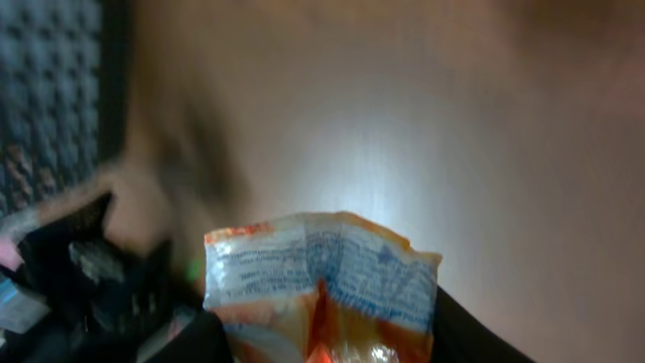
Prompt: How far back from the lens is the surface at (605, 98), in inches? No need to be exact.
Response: 8 inches.

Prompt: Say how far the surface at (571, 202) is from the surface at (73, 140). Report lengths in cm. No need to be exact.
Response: 46 centimeters.

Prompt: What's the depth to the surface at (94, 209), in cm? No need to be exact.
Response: 32 centimeters.

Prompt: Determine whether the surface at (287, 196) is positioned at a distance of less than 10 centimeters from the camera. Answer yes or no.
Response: No.

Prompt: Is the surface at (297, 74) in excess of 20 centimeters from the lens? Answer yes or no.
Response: Yes.

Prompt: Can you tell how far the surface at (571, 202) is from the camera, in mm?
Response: 229 millimeters.

